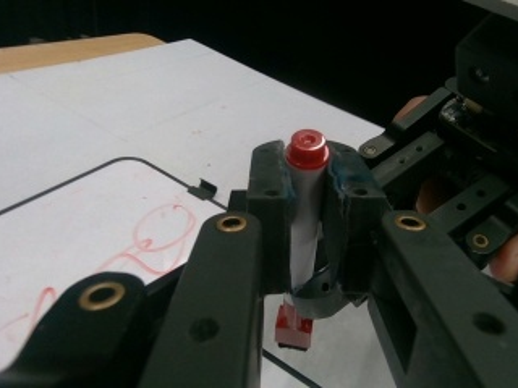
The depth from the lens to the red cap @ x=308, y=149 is 10 cm.
